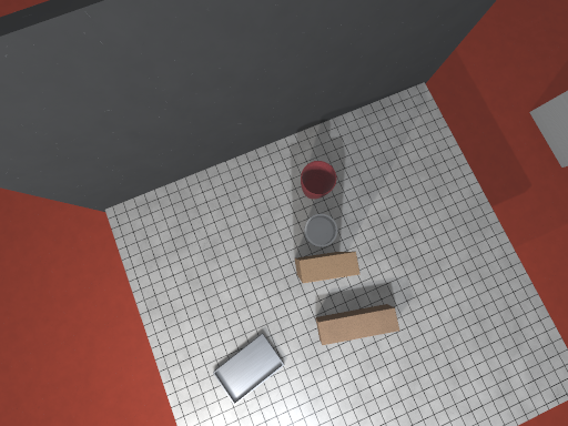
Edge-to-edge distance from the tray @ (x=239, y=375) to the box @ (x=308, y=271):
16.4 cm
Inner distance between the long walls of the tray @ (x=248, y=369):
8.4 cm
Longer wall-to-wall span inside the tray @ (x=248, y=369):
14.2 cm
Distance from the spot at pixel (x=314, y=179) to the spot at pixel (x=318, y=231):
14.1 cm
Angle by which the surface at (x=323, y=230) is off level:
0°
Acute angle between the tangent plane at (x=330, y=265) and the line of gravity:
90°
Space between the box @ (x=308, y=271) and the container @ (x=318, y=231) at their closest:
1.8 cm
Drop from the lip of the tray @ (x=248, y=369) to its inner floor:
0.9 cm
